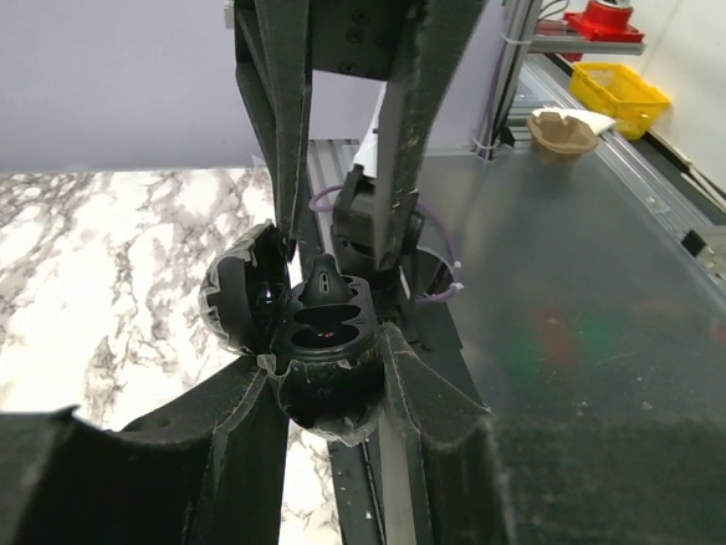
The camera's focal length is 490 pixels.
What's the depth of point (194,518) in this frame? The depth is 5.5 centimetres.
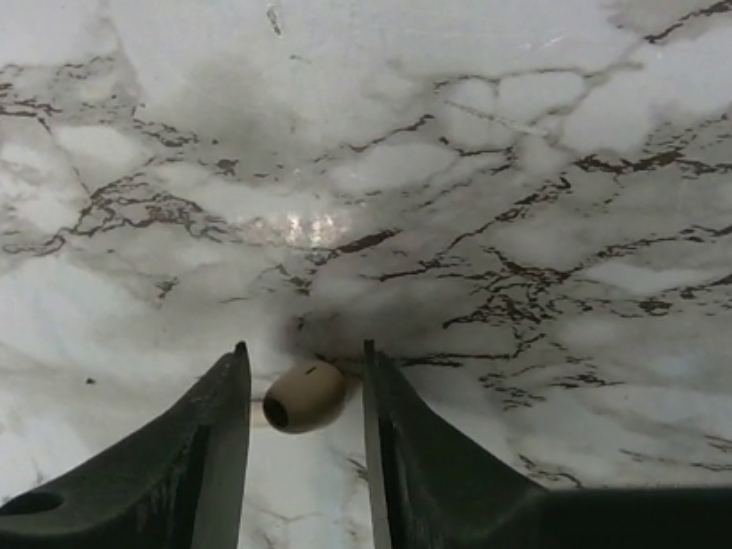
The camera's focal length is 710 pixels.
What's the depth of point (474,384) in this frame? The depth is 14.6 centimetres.
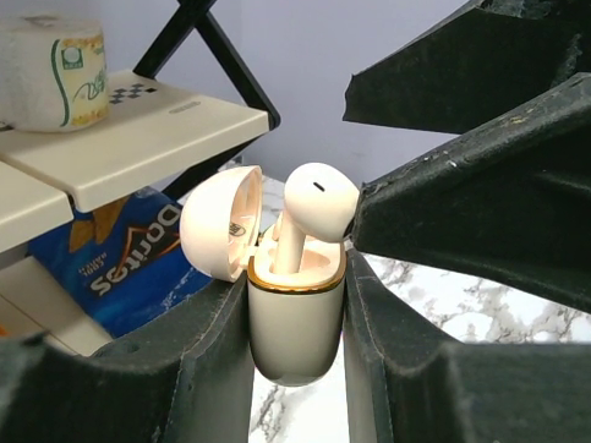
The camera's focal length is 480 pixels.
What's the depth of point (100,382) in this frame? The depth is 4.4 centimetres.
